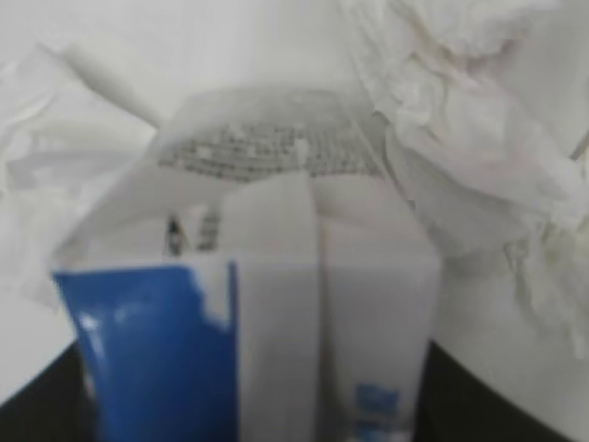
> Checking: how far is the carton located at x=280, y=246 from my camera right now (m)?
0.062 m
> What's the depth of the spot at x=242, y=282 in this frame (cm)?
6.0 cm
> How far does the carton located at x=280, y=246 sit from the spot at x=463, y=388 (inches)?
1.4 in
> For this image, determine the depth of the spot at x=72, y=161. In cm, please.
15.3 cm
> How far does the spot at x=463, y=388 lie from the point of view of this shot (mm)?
82 mm
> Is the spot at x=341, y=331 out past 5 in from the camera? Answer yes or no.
No
